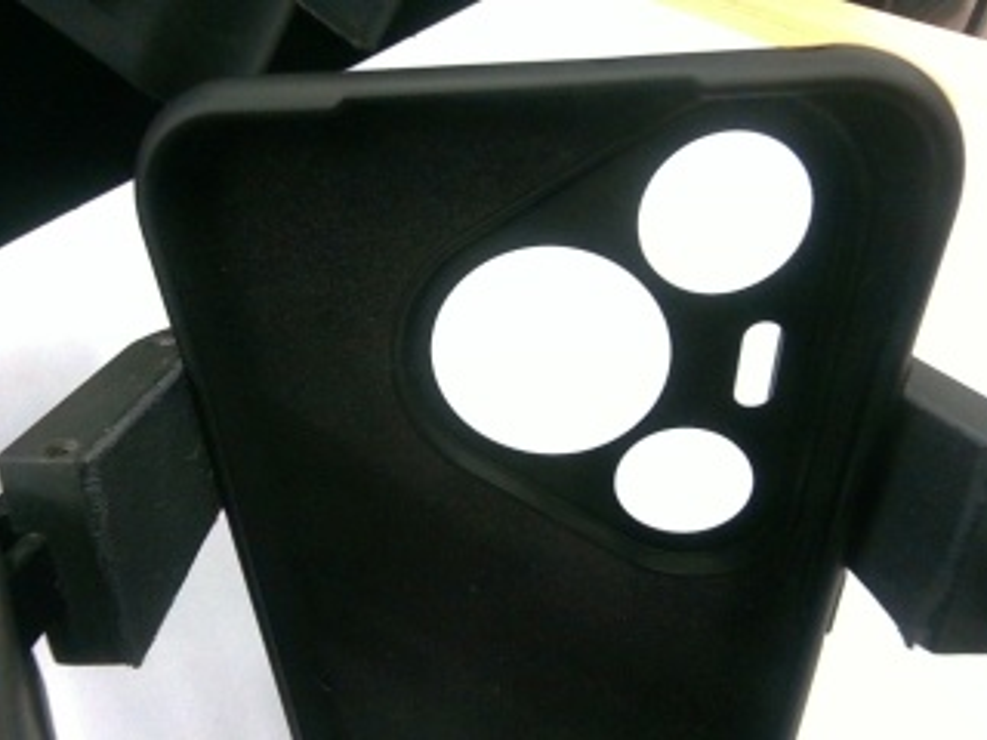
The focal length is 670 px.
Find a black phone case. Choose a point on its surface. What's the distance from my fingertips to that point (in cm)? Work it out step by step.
Where the fingertips would meet: pixel (505, 408), depth ~ 11.2 cm
Black phone case: pixel (482, 608), depth ~ 9.2 cm
Ahead = object depth - fingertip depth = 9.2 - 11.2 = -2.0 cm
Right of the fingertips ~ -0.5 cm
Down from the fingertips ~ 2.6 cm
Distance = sqrt(ahead**2 + right**2 + down**2) = sqrt((-2.0)**2 + (-0.5)**2 + 2.6**2) = 3.3 cm
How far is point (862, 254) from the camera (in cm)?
6.9
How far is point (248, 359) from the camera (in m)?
0.079
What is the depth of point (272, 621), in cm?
9.4
